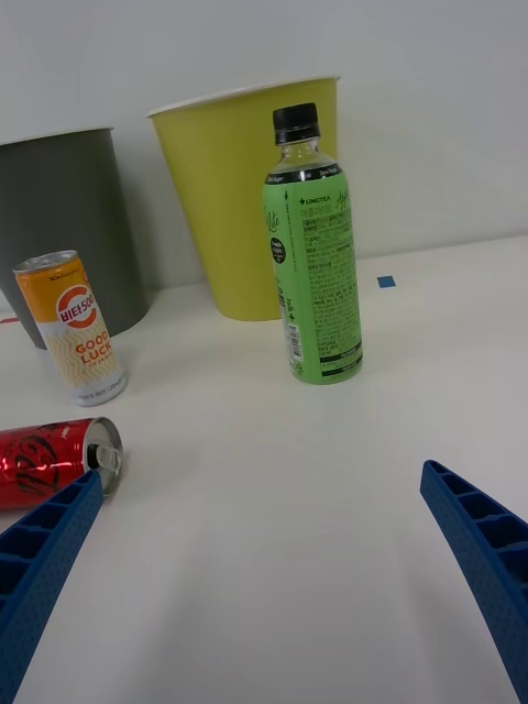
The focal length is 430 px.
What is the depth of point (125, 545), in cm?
25.2
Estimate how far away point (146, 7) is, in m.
0.498
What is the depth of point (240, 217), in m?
0.436
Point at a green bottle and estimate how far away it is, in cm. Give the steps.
Location: (312, 257)
Edge pixels: (292, 106), (332, 383)
Span in the image = √((332 - 292)² + (383 - 106)²) = 280 px
Actual span ≈ 20.6 cm
Distance from the camera = focal length · actual span / span in the image = 430 · 20.6 / 280 = 31.6 cm
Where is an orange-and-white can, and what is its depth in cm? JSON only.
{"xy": [70, 328], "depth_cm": 36.2}
